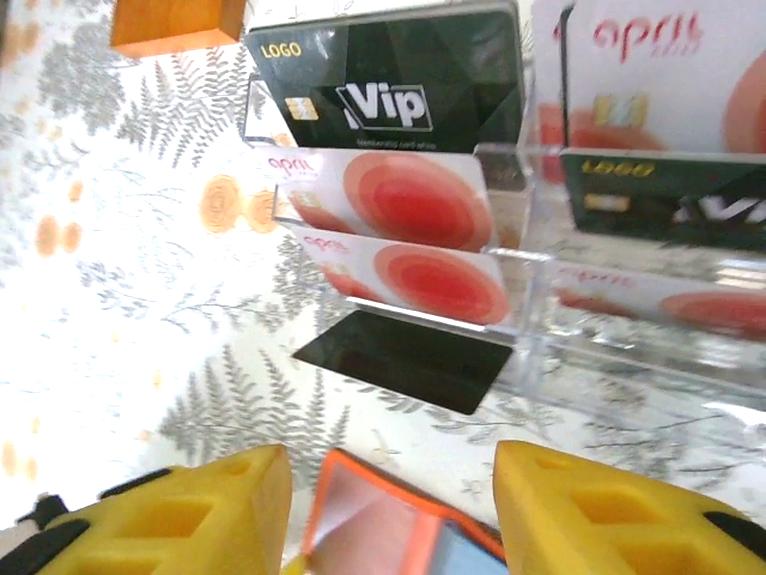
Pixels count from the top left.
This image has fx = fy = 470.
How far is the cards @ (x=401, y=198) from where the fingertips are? ~0.091 m
